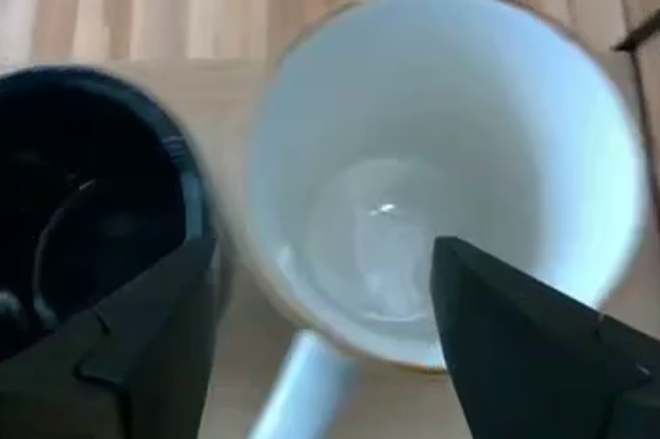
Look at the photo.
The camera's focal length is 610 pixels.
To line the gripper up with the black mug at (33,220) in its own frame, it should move 11.2 cm to the left and 5.3 cm down.
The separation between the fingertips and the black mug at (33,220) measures 18.0 cm.
